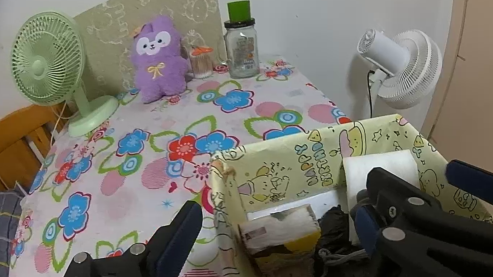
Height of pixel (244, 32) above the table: 0.12 metres.
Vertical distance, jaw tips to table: 0.11 metres.
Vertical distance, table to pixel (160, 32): 0.15 metres.
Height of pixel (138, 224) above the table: 0.00 metres.
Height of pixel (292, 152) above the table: 0.09 metres.
